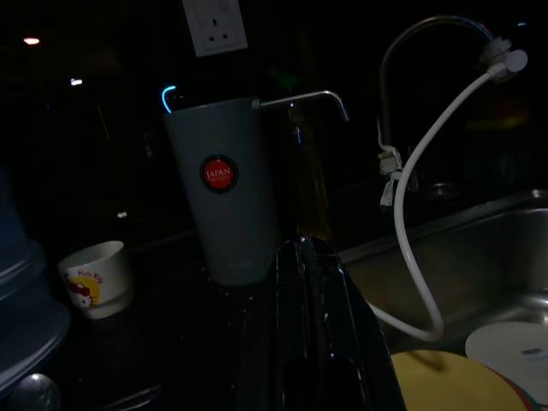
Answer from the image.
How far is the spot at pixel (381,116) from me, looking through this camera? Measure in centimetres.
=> Approximately 56.1 centimetres.
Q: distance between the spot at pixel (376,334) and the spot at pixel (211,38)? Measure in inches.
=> Approximately 21.1 inches.
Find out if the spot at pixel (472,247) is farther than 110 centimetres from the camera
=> No.
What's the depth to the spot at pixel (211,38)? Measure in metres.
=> Looks like 0.516 metres.
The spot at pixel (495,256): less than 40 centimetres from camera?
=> No.
